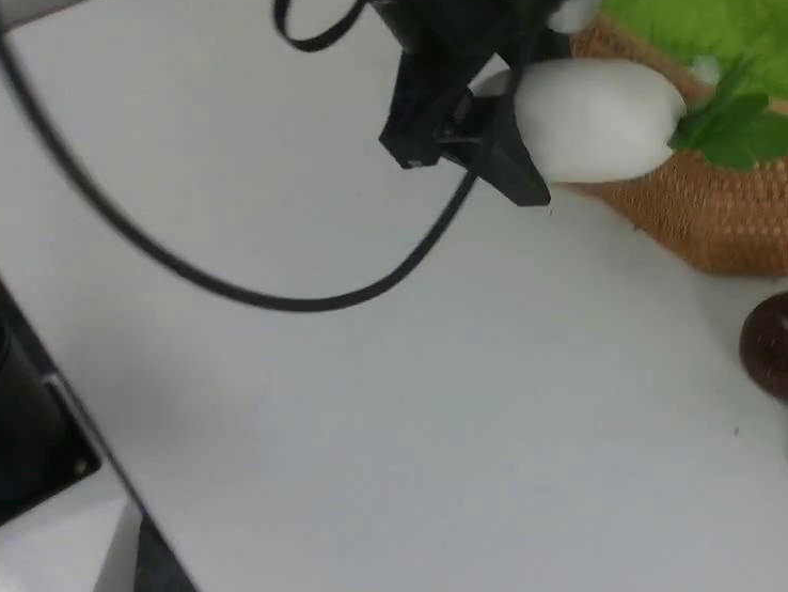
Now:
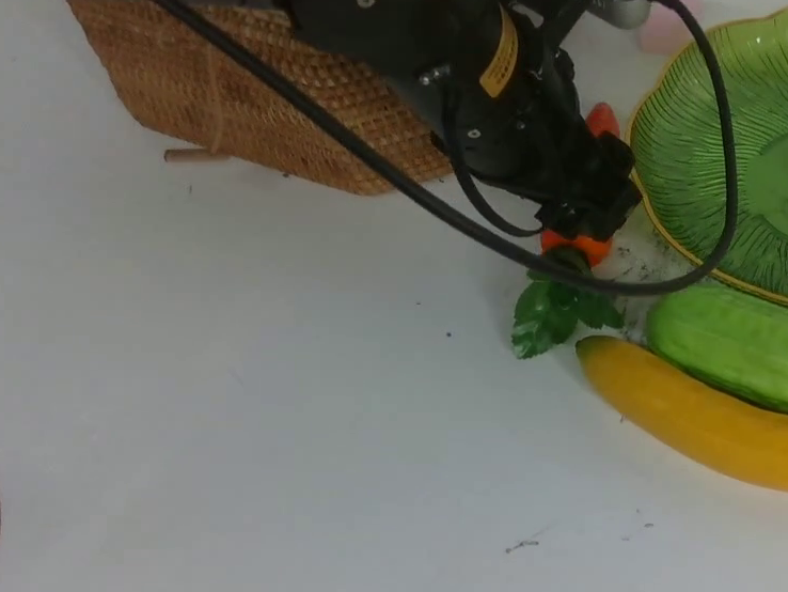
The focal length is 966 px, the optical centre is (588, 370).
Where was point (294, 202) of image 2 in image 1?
[632, 256]
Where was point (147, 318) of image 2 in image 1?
[475, 315]
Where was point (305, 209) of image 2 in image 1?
[640, 266]
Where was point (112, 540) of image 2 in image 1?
[384, 500]
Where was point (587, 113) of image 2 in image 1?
out of view
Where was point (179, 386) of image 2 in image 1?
[482, 385]
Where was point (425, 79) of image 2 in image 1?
moved
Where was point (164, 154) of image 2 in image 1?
hidden
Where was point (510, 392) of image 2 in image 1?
[778, 509]
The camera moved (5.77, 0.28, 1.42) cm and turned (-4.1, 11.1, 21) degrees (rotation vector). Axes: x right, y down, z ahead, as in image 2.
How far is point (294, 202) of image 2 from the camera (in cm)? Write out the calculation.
Match in image 1: (632, 256)
Lens distortion: small
Corrected for the turn = (632, 256) rotated by (4.1, -11.1, -21) degrees = (389, 211)
Disparity in x = 389 − 294 = 95 px
Pixels from centre = 389 − 588 = -199 px
Depth = (focal length × move right − pixels from centre × move ahead) / disparity = (966 × 5.77 − (-199) × 1.42) / 95 = (5573.82 − (-282.58)) / 95 = 5856.4 / 95 = 61.6 cm
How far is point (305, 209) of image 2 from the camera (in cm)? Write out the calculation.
Match in image 1: (640, 266)
Lens distortion: small
Corrected for the turn = (640, 266) rotated by (4.1, -11.1, -21) degrees = (401, 217)
Disparity in x = 401 − 305 = 96 px
Pixels from centre = 401 − 588 = -187 px
Depth = (focal length × move right − pixels from centre × move ahead) / disparity = (966 × 5.77 − (-187) × 1.42) / 96 = (5573.82 − (-265.54)) / 96 = 5839.36 / 96 = 60.8 cm
